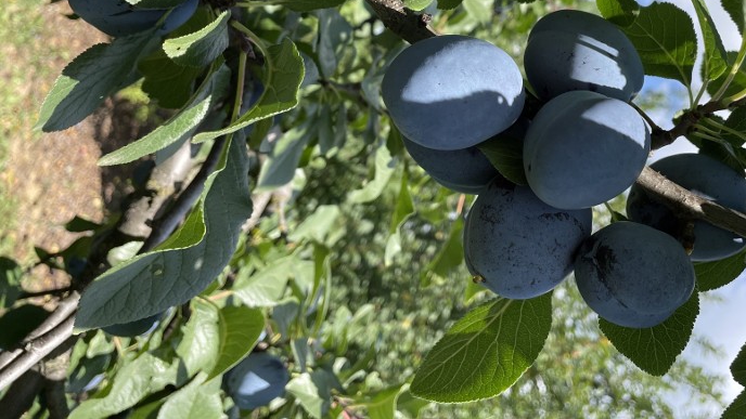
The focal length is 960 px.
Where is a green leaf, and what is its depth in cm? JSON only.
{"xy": [177, 252], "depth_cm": 26.5}
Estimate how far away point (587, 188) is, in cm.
23.9
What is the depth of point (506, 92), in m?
0.248
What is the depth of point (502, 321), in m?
0.290
